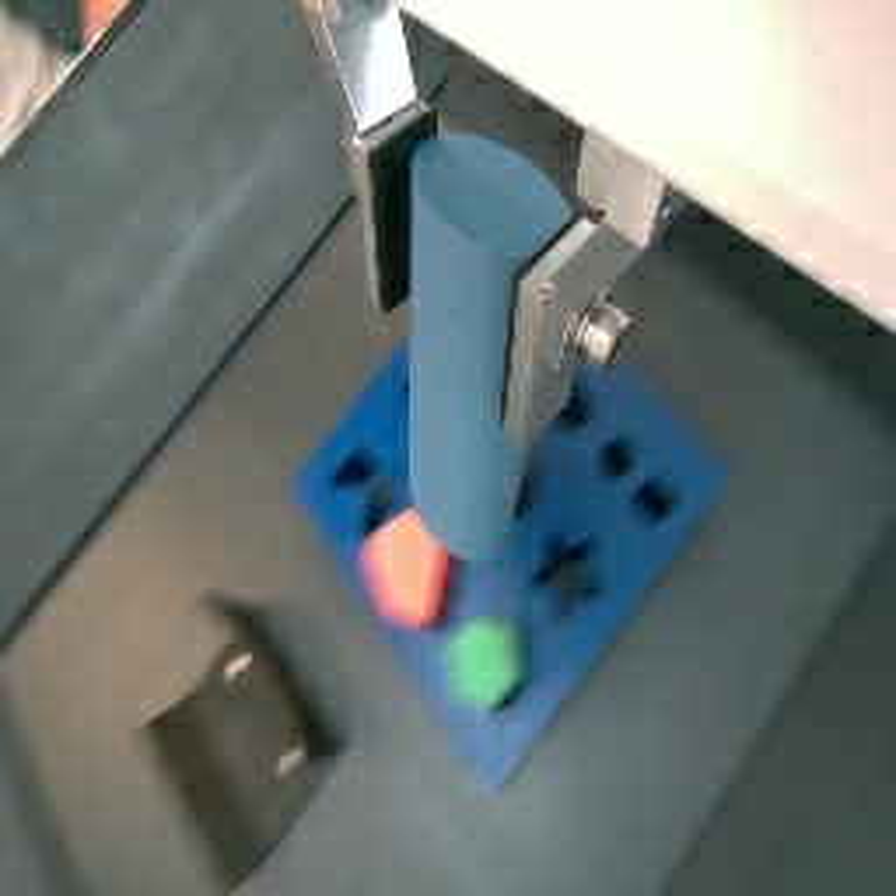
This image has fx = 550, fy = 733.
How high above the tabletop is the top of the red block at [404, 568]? Its top is 10.0 cm up.
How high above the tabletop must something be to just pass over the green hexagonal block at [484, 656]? It reaches 10.0 cm.
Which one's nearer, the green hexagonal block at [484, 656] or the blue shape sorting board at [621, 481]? The green hexagonal block is the nearer one.
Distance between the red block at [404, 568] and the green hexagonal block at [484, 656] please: The distance is about 6.5 cm.
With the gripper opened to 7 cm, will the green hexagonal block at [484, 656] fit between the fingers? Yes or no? Yes
